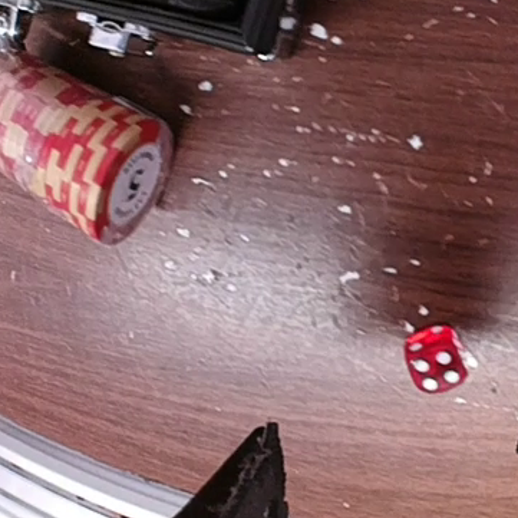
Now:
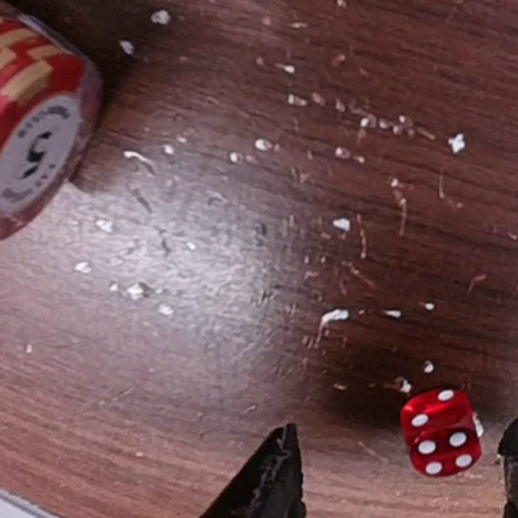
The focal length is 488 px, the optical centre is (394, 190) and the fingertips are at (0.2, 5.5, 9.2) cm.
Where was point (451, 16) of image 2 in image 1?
[398, 55]
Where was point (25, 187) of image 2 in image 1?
[128, 207]
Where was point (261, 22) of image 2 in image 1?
[272, 80]
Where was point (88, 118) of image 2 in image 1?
[165, 159]
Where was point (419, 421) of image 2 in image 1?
[415, 347]
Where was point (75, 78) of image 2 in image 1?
[155, 133]
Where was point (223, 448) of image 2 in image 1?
[281, 393]
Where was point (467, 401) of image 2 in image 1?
[453, 332]
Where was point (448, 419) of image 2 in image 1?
[435, 344]
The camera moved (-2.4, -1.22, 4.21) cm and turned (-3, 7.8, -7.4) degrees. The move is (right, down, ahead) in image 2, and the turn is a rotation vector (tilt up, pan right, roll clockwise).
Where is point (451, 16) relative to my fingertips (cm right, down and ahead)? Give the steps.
Same point in image 1: (398, 55)
Lens distortion: small
With the camera's turn undone = (398, 55) rotated by (3, -7.8, 7.4) degrees = (350, 24)
Disparity in x = 350 - 451 = -101 px
Pixels from centre = 350 - 394 = -44 px
Depth = (focal length * move right - pixels from centre * move ahead) / disparity = (488 * (-2.4) - (-44) * 4.21) / (-101) = (-1171.2 - (-185.24)) / (-101) = -985.96 / (-101) = 9.8 cm
Right of the camera ~ 1.2 cm
Down from the camera ~ -3.7 cm
From the fingertips = (right, down, depth) - fingertips = (1.2, -3.7, 9.8) - (0.2, 5.5, 9.2) = (1.0, -9.2, 0.6) cm
If I closed now, would that point be between the fingertips? no
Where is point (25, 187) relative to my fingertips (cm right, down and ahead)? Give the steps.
Same point in image 1: (128, 207)
Lens distortion: too large to triangulate
Depth by eye ~ 7.5 cm
Right of the camera ~ -7.1 cm
Down from the camera ~ -0.1 cm
From the fingertips = (right, down, depth) - fingertips = (-7.1, -0.1, 7.5) - (0.2, 5.5, 9.2) = (-7.3, -5.6, -1.7) cm
If I closed now, would that point be between the fingertips? no
